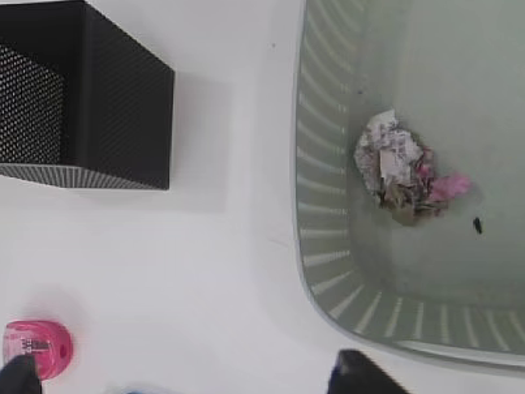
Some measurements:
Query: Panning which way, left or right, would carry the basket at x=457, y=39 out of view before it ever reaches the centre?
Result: left
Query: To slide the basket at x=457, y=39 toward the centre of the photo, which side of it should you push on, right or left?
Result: right
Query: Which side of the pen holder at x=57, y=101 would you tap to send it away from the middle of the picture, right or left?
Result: right
